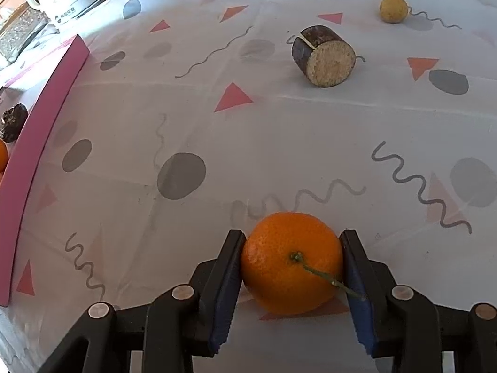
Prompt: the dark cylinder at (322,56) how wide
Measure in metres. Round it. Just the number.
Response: 0.04

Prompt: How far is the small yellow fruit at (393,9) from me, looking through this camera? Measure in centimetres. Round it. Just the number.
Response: 22

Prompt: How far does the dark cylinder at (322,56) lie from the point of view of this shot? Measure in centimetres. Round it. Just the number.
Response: 17

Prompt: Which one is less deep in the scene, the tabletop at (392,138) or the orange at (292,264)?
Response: orange

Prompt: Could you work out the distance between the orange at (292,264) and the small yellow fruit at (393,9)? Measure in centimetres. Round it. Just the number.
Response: 22

